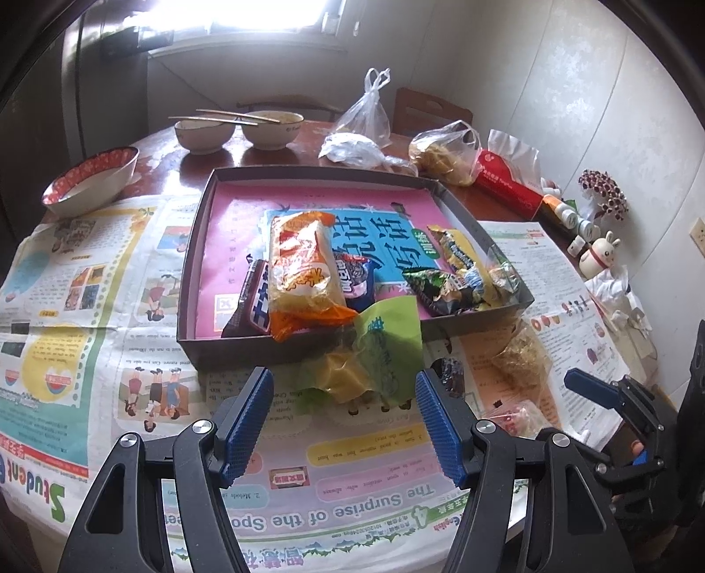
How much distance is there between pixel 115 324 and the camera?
0.16 meters

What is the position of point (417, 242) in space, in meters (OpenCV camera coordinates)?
(0.077, -0.066, 0.288)

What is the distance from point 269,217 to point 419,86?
135.3cm

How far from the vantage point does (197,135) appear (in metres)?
0.33

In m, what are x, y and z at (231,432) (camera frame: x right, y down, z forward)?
(-0.036, 0.040, 0.072)

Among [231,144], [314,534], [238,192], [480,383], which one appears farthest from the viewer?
[231,144]

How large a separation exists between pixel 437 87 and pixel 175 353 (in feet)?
5.18

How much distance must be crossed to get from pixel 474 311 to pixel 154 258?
11.18 inches

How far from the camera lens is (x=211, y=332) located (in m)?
0.17

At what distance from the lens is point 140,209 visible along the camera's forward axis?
251mm

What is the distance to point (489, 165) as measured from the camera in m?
0.46

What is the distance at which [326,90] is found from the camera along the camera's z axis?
3.240 ft

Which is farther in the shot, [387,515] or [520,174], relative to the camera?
[520,174]

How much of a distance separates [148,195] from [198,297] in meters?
0.23

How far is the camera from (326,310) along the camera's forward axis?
14.9cm

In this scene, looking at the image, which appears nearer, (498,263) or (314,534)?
(314,534)

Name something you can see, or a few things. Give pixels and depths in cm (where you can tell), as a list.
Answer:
- red-rimmed bowl [90, 181]
- dark shallow box [201, 247]: 20.5 cm
- long orange pack [302, 273]: 15.5 cm
- red tissue pack [507, 185]: 45.8 cm

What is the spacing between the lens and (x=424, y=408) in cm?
10.3
